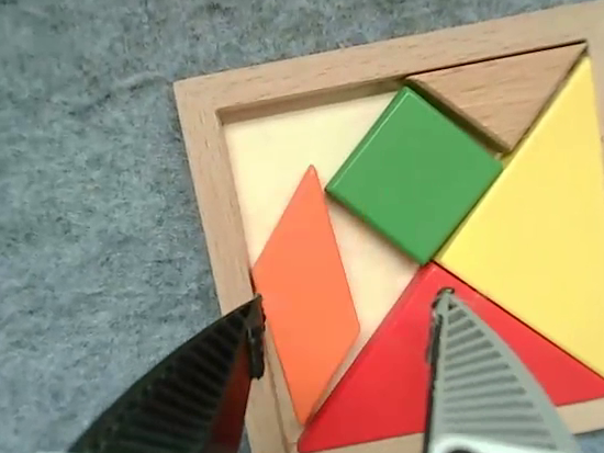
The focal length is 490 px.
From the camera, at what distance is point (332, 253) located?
0.14 m

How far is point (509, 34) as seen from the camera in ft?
0.45

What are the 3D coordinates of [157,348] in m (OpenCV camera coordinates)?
(-0.044, 0.037, 0.149)

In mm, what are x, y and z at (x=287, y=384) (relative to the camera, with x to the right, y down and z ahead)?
(-4, 46, 143)

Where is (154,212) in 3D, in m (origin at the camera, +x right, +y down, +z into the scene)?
(-0.044, -0.004, 0.147)

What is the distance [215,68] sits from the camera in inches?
5.65

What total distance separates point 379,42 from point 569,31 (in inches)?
1.98

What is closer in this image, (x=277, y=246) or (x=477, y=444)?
(x=477, y=444)

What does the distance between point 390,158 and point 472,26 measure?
0.04 meters

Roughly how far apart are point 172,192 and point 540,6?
0.12m

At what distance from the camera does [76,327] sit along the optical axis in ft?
0.48

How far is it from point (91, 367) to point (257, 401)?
0.05 meters

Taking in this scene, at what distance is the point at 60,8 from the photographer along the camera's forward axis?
141 mm

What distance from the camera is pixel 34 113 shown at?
14.3 centimetres

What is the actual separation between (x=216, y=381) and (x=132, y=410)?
0.02 m

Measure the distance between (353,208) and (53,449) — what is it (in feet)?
0.39

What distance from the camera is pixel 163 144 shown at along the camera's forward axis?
0.14 metres

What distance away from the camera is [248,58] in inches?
5.65

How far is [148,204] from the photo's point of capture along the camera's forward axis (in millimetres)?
146

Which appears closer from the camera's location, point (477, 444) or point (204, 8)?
point (477, 444)
